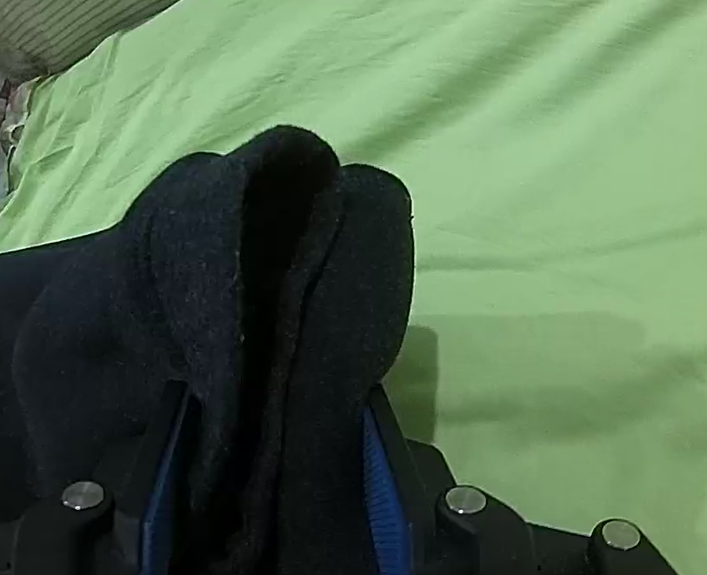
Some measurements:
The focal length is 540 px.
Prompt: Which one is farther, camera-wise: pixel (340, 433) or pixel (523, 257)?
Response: pixel (523, 257)

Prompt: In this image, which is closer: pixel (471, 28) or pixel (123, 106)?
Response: pixel (471, 28)

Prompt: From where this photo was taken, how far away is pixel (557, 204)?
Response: around 204 mm

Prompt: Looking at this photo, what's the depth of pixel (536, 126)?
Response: around 216 mm

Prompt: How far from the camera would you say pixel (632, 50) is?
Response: around 201 mm

